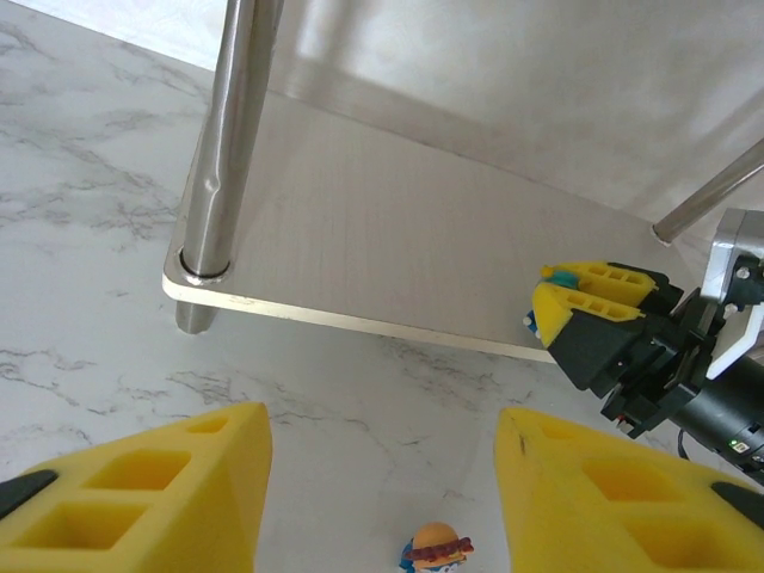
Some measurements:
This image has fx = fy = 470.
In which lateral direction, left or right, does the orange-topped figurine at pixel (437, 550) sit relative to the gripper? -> right
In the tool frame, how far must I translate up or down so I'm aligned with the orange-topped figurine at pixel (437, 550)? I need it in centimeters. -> down: 17.5cm
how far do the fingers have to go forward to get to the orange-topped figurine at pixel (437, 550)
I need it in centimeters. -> 7.9cm
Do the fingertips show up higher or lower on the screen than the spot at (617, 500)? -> higher
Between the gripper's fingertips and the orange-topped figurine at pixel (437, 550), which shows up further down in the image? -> the orange-topped figurine at pixel (437, 550)
